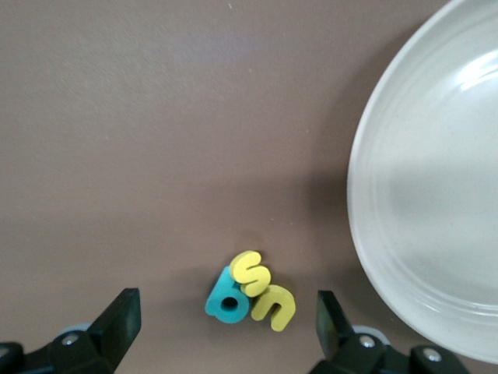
My fingers vs the empty beige plate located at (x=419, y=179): how far apart, left to right (centimetres)?
10.4 to the right
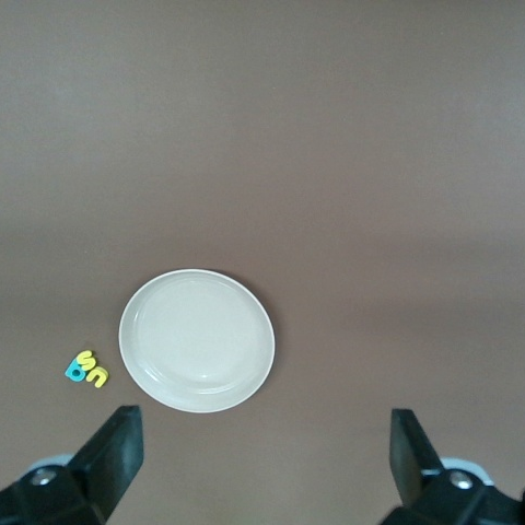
My fingers vs the beige plate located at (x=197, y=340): how far apart, left to right (centimetres)?
11.8 to the left
